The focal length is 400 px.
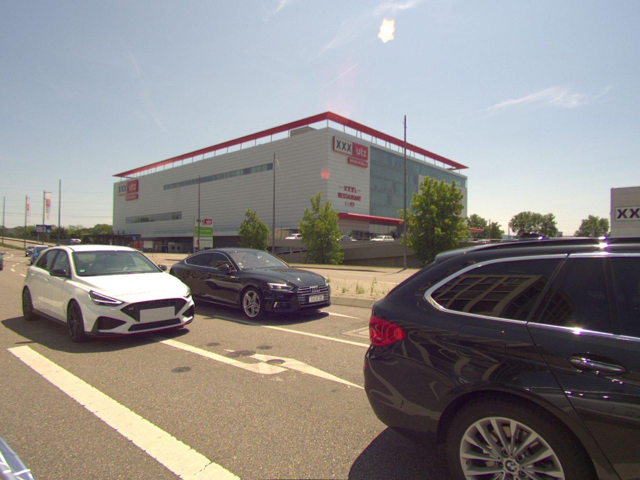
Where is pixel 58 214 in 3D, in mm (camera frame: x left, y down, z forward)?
(40036, -3853, 59760)

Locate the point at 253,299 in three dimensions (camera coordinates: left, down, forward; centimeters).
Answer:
(129, 110, 767)

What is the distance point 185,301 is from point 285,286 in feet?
5.93

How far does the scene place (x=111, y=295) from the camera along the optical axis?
19.1ft

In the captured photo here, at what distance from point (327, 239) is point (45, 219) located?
60315 millimetres

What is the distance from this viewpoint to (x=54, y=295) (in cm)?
653

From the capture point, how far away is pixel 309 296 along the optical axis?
7.60m

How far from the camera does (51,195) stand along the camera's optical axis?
73.0m

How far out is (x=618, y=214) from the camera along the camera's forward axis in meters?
30.9

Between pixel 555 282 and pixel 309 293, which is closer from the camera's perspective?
pixel 555 282

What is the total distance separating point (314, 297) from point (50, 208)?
82665 mm

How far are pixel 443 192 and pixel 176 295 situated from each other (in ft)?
102

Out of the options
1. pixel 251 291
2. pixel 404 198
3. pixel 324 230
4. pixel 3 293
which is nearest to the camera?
pixel 251 291

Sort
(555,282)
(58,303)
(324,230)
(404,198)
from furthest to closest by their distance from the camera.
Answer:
(324,230), (404,198), (58,303), (555,282)

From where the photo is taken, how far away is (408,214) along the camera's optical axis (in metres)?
35.9

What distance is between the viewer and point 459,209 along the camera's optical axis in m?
33.1

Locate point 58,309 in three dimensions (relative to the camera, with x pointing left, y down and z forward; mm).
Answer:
(4329, 1112, 6452)

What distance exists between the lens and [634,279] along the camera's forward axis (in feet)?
6.51

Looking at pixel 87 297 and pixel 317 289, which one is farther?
pixel 317 289

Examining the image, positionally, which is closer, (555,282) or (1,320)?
(555,282)

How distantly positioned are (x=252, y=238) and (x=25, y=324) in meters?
43.9

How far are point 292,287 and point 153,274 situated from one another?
253cm

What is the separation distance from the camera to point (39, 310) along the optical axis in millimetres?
7118
